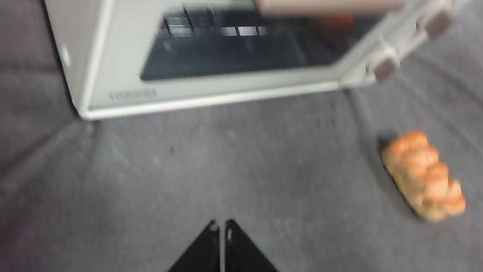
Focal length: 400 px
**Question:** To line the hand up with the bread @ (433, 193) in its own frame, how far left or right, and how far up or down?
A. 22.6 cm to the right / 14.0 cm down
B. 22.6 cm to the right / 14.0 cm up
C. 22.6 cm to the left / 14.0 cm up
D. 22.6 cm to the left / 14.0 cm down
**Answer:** A

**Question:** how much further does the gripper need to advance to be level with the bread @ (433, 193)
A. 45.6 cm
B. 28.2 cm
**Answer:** B

